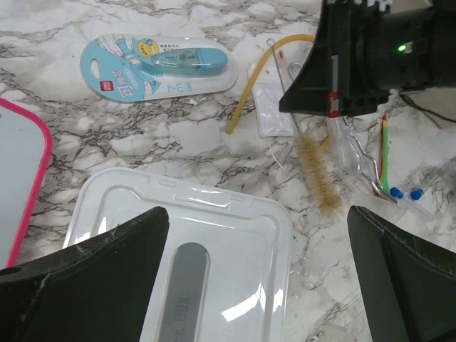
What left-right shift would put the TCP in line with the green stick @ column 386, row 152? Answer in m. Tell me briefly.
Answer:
0.175 meters right to line up with the green stick @ column 386, row 152.
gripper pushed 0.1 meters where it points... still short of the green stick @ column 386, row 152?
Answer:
Yes
